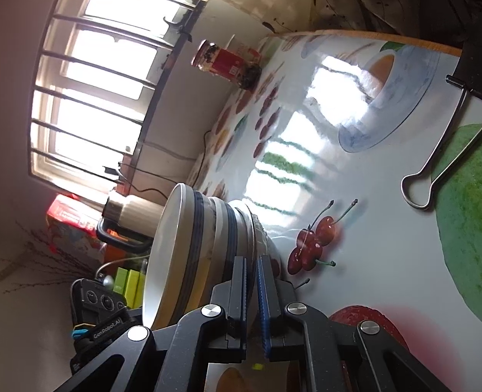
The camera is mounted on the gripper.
I need to know which is nearer the camera, the bowls at pixel (185, 248) or the thermos at pixel (131, 213).
The bowls
Say the depth of point (85, 99). No need to be exact. Say it as you would aloud.
Twenty-six inches
Can you tell me which is farther away, point (336, 165) or point (279, 174)?
Point (279, 174)
Is point (181, 295) less than 6 inches away from where the picture was taken? True or false?
True
